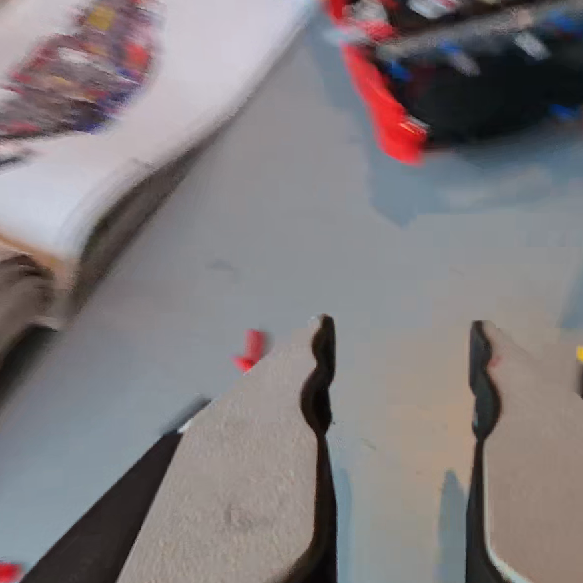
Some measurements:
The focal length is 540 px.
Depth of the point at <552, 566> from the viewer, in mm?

60

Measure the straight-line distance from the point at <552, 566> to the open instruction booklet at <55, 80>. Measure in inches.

15.3

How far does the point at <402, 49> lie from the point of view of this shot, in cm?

23.2

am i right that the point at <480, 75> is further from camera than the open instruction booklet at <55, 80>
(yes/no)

no

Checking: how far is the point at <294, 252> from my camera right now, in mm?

282

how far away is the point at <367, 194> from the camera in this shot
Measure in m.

0.290

